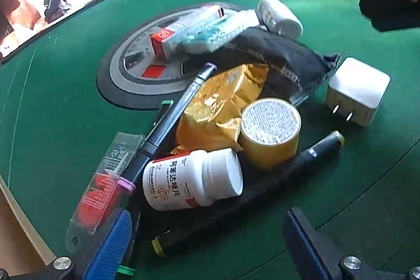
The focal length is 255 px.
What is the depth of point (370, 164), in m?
0.158
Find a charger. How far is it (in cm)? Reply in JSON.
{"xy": [358, 89], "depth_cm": 17.3}
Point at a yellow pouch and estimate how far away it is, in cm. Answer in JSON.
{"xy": [229, 97], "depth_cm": 16.6}
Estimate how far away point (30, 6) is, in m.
1.500
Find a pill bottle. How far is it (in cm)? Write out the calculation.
Position in the image: (191, 180)
Edges: (143, 190), (242, 170)
Size in the image = sqrt((242 - 143)^2 + (190 - 170)^2) = 101 px
Actual size: about 6.0 cm
Distance from the camera = focal length * actual size / size in the image = 255 * 6.0 / 101 = 15.1 cm
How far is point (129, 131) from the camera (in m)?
0.228
